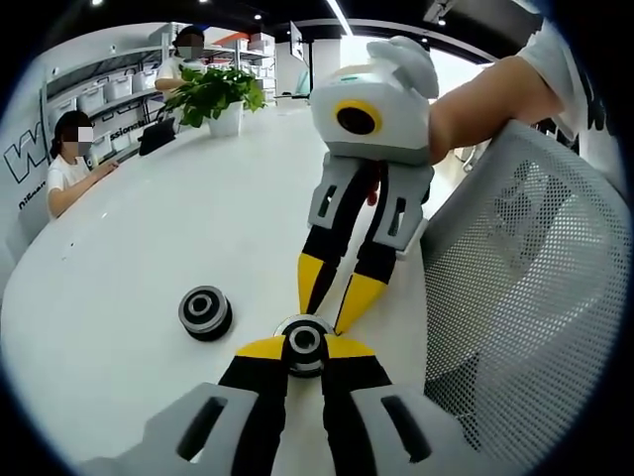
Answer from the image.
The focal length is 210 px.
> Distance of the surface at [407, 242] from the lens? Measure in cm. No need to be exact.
12 cm
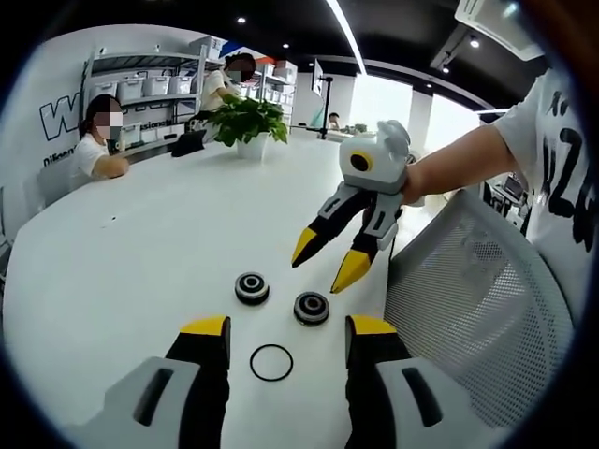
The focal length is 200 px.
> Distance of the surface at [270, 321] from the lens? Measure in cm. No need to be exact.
21 cm
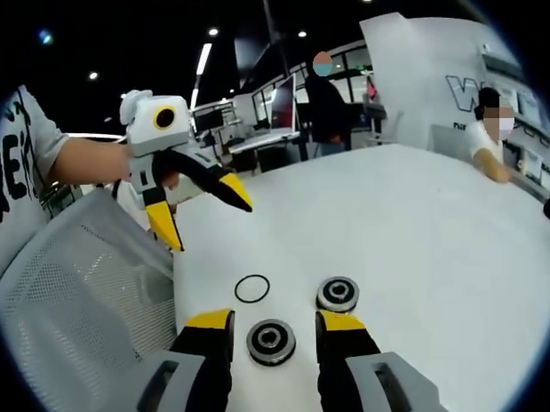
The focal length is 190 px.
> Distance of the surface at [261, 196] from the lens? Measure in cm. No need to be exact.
45 cm
